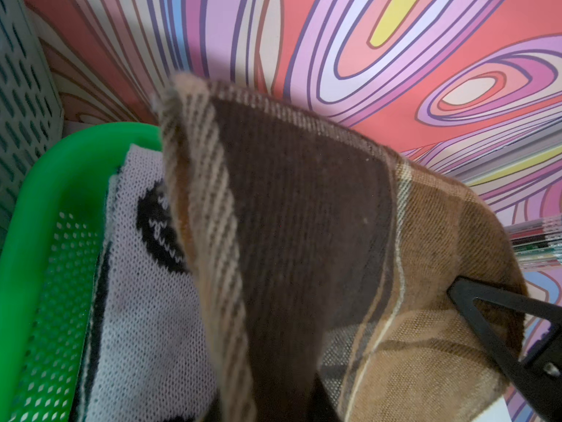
- Lateral offset, tool tip to the green basket near (x=18, y=387)?
- 13.7 centimeters to the left
- In 3D, how far are the fingertips from the cloth near (x=388, y=349)?
- approx. 12.3 centimeters
- Tell me whether the hand should shift up or down, as the wrist camera sees it, to point at the green basket near (x=18, y=387).
- down
